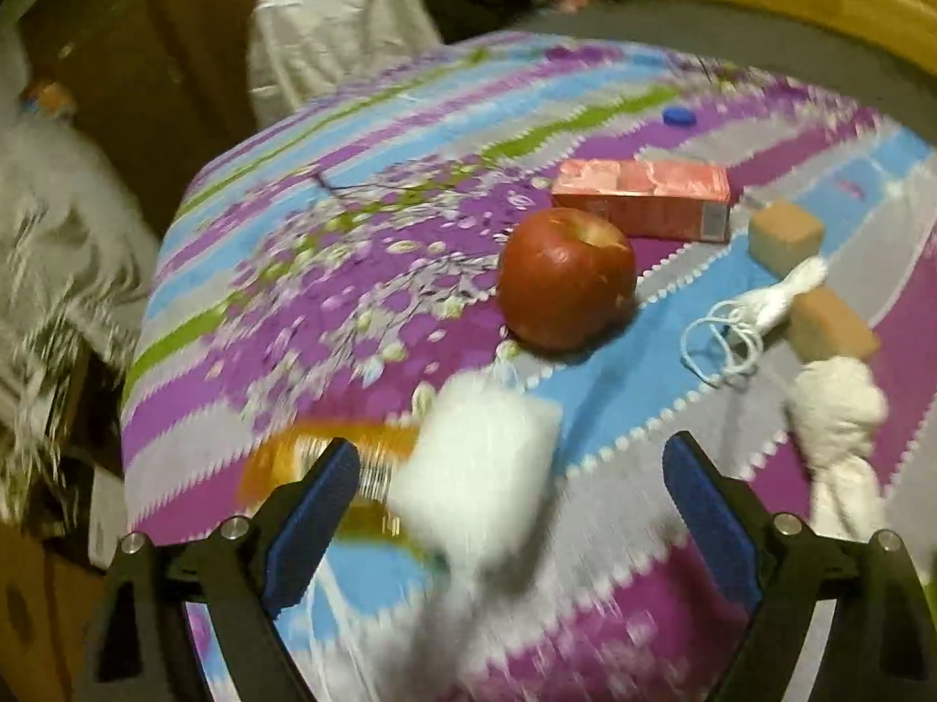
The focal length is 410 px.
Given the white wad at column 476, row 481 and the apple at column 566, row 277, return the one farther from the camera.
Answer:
The apple is further away.
